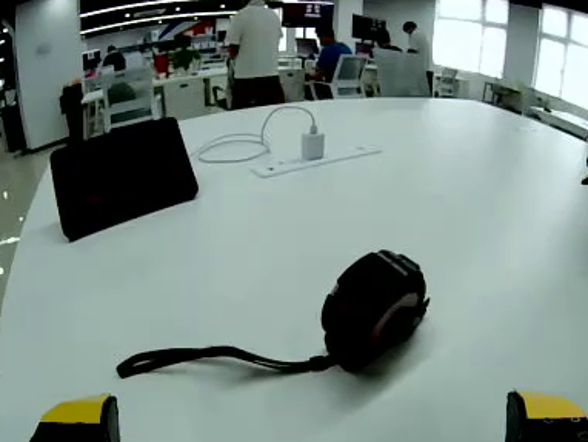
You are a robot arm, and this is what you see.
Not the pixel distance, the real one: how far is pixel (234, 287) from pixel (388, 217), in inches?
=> 9.4 inches
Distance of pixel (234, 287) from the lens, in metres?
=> 0.333 metres
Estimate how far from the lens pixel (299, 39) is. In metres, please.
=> 3.903 metres
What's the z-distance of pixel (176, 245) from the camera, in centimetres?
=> 39.8 centimetres
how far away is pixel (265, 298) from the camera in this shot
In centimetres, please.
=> 32.0 centimetres
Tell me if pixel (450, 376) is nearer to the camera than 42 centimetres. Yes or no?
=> Yes
